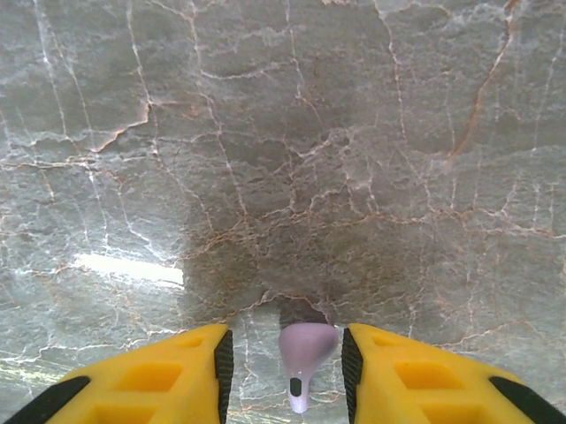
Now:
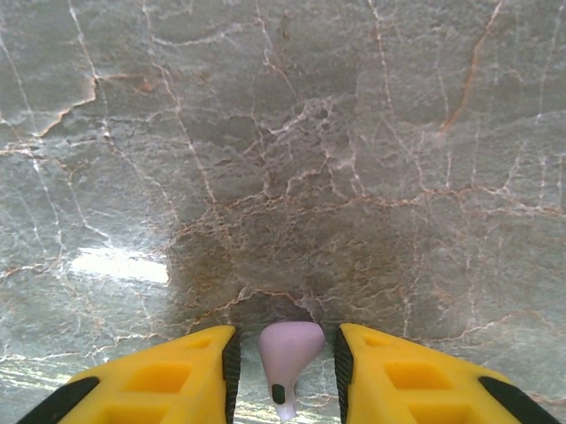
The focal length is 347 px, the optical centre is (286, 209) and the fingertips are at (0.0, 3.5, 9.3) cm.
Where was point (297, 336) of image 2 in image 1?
[313, 336]
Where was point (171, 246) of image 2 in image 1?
[204, 252]
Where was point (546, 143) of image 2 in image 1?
[539, 173]
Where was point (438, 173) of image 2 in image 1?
[444, 196]
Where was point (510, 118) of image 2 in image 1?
[508, 151]
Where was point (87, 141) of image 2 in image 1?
[138, 157]
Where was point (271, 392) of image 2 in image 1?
[289, 385]
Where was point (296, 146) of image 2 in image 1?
[320, 168]
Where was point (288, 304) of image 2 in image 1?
[306, 307]
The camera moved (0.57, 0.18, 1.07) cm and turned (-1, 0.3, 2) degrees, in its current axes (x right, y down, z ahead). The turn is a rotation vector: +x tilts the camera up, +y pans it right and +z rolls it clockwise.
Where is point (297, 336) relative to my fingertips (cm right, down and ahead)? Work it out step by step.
In image 1: (313, 336)
Lens distortion: small
Corrected for the turn = (313, 336) rotated by (1, -0.3, -2) degrees = (315, 328)
Parallax in x = 315 - 297 = 18 px
Pixels from centre = 315 - 286 = 29 px
Depth = (focal length * move right - pixels from centre * move ahead) / parallax = (347 * 0.57 - 29 * 1.07) / 18 = (197.79 - 31.03) / 18 = 166.76 / 18 = 9.3 cm
Right of the camera = (x - centre x) * depth / focal length = (297 - 286) * 9.3 / 347 = 0.3 cm
Down from the camera = (y - centre y) * depth / focal length = (336 - 209) * 9.3 / 347 = 3.4 cm
Offset = (right, down, depth) - fingertips = (0.3, 3.4, 9.3) - (0.0, 3.5, 9.3) = (0.3, -0.1, 0.0) cm
Between the fingers? yes
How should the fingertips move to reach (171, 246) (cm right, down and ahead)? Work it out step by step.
In image 1: (204, 252)
Lens distortion: small
Corrected for the turn = (204, 252) rotated by (1, -0.3, -2) degrees = (204, 249)
Parallax in x = 204 - 171 = 33 px
Pixels from centre = 204 - 286 = -82 px
Depth = (focal length * move right - pixels from centre * move ahead) / parallax = (347 * 0.57 - (-82) * 1.07) / 33 = (197.79 - (-87.74)) / 33 = 285.53 / 33 = 8.7 cm
Right of the camera = (x - centre x) * depth / focal length = (171 - 286) * 8.7 / 347 = -2.9 cm
Down from the camera = (y - centre y) * depth / focal length = (246 - 209) * 8.7 / 347 = 0.9 cm
Offset = (right, down, depth) - fingertips = (-2.9, 0.9, 8.7) - (0.0, 3.5, 9.3) = (-2.9, -2.6, -0.6) cm
Between the fingers? no
